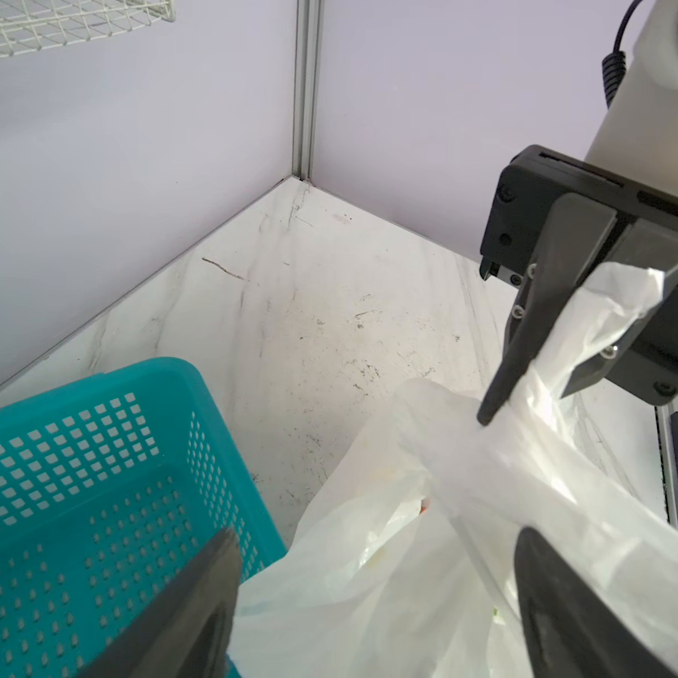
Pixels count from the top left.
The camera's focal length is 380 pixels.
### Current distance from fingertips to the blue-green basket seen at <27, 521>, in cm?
37.2 cm

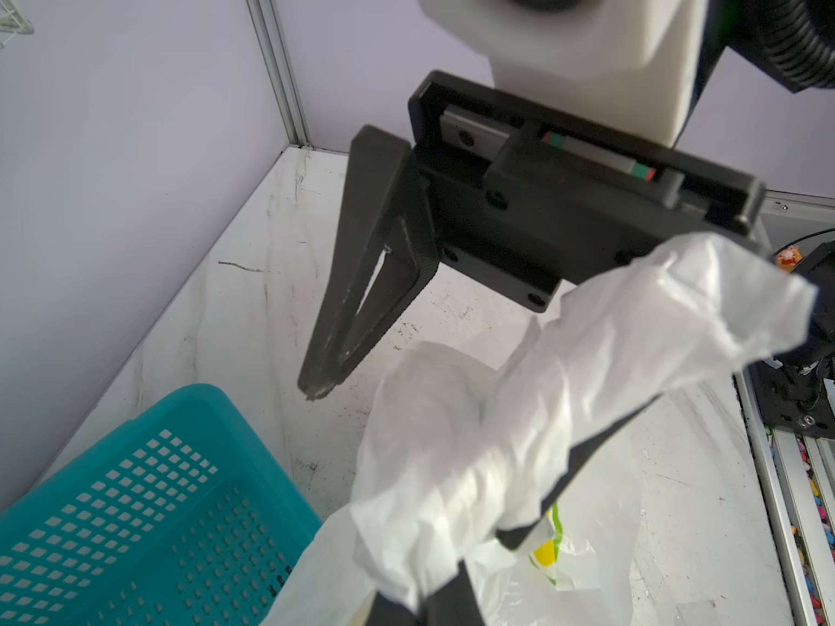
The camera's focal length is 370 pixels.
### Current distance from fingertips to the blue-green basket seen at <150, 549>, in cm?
37.3 cm

